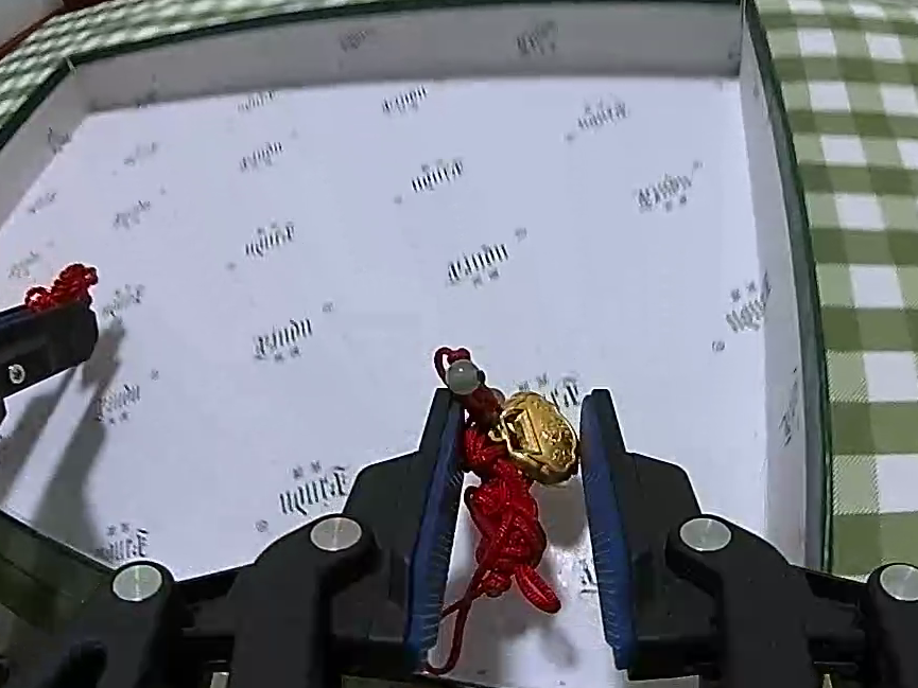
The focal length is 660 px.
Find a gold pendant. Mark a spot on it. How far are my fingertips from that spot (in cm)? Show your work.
Where the fingertips would meet: pixel (530, 429), depth ≈ 12.9 cm
Gold pendant: pixel (540, 436), depth ≈ 12.2 cm
Ahead = object depth - fingertip depth = 12.2 - 12.9 = -0.7 cm
Right of the fingertips ≈ 0.2 cm
Down from the fingertips ≈ -0.1 cm
Distance = sqrt(ahead^2 + right^2 + down^2) = sqrt((-0.7)^2 + 0.2^2 + (-0.1)^2) = 0.7 cm
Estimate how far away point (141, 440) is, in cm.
15.7
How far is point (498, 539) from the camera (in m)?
0.11
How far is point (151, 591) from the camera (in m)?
0.06
